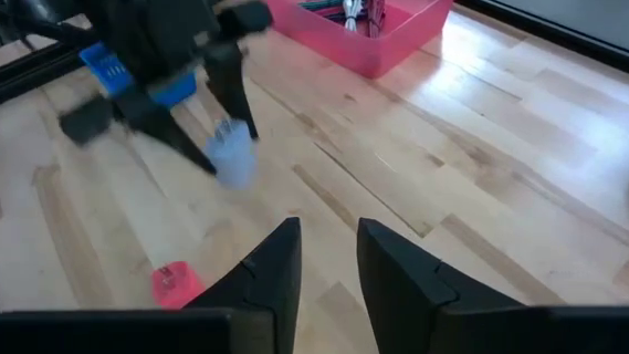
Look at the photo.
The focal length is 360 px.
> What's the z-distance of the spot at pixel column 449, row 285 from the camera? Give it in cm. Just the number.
7
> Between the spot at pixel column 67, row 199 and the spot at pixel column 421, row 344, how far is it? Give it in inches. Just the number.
18
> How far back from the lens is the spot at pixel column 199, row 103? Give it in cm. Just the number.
49
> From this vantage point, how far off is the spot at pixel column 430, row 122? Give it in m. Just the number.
0.44
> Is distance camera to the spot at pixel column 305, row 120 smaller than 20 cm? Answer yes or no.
No.
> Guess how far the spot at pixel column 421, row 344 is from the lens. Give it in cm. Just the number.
7
